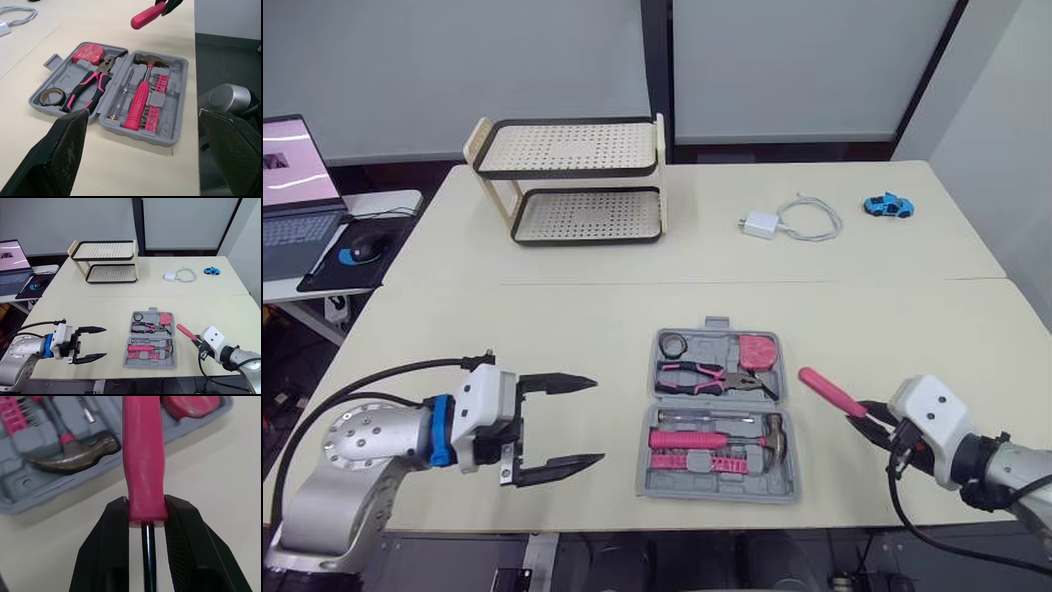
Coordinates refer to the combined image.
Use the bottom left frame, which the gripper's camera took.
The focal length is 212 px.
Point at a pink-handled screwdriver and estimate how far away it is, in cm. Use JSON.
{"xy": [142, 460], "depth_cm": 9.3}
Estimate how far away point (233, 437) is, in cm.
22.4
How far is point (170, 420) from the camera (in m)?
0.207
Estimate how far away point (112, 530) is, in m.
0.069
